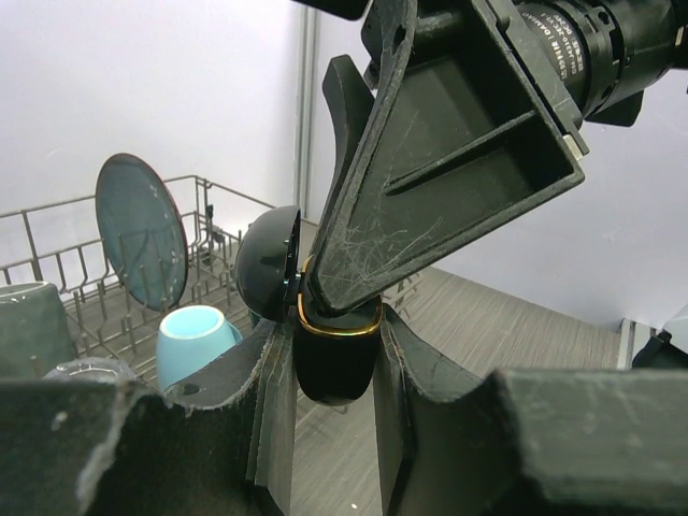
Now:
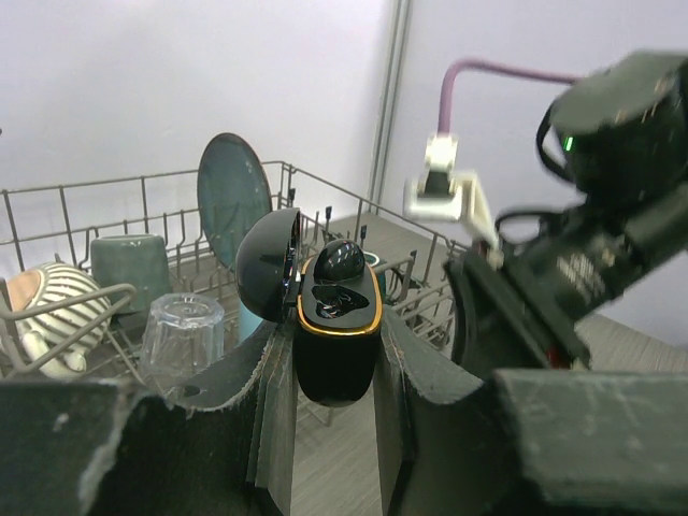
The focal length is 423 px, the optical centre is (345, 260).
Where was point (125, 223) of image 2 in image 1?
[5, 269]
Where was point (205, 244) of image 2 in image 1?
[114, 278]
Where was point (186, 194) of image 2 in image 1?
[84, 223]
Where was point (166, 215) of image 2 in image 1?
[59, 252]
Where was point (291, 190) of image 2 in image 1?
[209, 207]
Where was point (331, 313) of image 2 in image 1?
moved
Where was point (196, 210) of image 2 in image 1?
[98, 240]
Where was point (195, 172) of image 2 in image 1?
[91, 198]
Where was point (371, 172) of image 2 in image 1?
[294, 177]
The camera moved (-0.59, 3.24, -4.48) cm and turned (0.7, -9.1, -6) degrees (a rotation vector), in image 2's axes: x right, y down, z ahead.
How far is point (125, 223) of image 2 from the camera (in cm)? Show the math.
Same point in image 1: (5, 269)
Lens distortion: small
Corrected for the turn = (5, 269) rotated by (-0.7, 9.1, 6) degrees = (104, 244)
Shift in x = 104 − 125 = -21 px
Pixels from centre = 104 − 345 = -241 px
Depth = (focal length × move right − pixels from centre × move ahead) / shift = (423 × (-0.59) − (-241) × (-4.48)) / (-21) = (-249.57 − 1079.68) / (-21) = -1329.25 / (-21) = 63.3 cm
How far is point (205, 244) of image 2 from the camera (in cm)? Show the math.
Same point in image 1: (114, 278)
Lens distortion: small
Corrected for the turn = (114, 278) rotated by (-0.7, 9.1, 6) degrees = (194, 263)
Shift in y = 263 − 244 = 19 px
Pixels from centre = 263 − 260 = 3 px
Depth = (focal length × move down − pixels from centre × move ahead) / shift = (423 × 3.24 − 3 × (-4.48)) / 19 = (1370.52 − (-13.44)) / 19 = 1383.96 / 19 = 72.8 cm
